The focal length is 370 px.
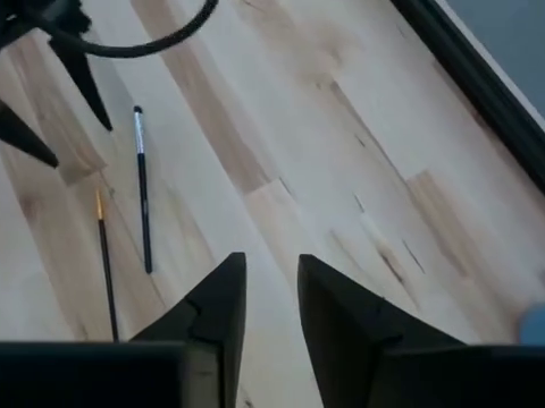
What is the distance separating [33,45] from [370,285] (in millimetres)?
390

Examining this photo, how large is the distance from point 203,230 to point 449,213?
8.21 inches

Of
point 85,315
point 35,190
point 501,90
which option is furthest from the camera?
point 501,90

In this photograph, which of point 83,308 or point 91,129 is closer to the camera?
point 83,308

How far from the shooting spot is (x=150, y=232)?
30.7 cm

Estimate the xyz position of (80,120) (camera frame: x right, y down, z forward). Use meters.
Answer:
(-0.180, -0.078, 0.328)

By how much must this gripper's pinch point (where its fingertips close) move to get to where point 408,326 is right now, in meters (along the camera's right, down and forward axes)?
(0.023, 0.002, -0.044)

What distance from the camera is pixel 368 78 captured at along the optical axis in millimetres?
355

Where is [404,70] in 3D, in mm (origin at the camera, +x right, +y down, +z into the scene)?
(123, -125, 359)

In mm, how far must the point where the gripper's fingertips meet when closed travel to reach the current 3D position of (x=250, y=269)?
200

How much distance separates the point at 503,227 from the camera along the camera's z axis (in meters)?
0.327

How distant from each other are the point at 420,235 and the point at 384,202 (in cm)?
4.0

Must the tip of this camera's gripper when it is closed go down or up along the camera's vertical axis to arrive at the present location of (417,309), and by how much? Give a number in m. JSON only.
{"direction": "down", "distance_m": 0.066}

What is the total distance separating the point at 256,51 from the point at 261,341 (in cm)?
26.4

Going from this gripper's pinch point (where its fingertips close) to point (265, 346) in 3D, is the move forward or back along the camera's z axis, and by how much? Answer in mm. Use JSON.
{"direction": "forward", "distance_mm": 182}

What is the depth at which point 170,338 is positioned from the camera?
0.059m

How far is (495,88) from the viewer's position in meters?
0.342

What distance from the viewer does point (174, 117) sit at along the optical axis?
0.334 metres

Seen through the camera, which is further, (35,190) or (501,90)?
(501,90)

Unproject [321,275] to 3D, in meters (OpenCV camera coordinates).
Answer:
(0.011, 0.017, 0.089)

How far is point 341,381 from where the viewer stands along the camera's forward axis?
0.242ft

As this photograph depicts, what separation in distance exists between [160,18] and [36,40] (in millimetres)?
126

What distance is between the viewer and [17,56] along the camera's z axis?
0.340 meters

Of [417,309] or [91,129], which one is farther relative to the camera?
[91,129]

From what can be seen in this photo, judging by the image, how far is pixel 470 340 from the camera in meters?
0.303

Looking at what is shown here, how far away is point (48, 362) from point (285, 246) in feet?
0.923

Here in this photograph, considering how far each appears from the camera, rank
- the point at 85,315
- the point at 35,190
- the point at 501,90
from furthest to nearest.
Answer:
the point at 501,90, the point at 35,190, the point at 85,315
